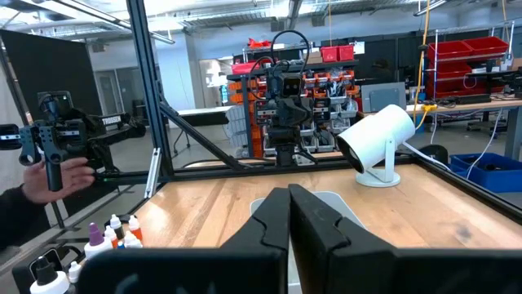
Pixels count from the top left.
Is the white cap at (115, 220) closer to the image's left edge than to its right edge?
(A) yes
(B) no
(A) yes
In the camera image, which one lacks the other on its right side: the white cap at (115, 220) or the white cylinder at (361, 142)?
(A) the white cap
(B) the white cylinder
(B) the white cylinder
